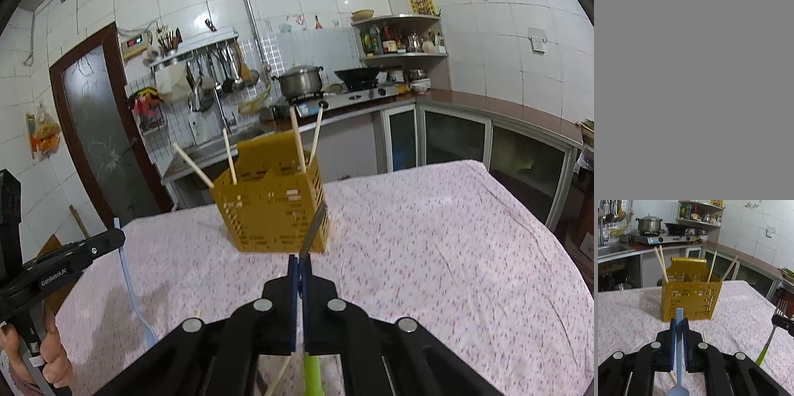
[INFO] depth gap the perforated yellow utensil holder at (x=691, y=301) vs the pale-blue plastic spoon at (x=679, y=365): 21 cm.
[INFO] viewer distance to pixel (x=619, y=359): 6 cm.
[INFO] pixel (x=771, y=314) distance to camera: 47 cm.
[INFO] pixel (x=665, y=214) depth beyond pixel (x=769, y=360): 114 cm.
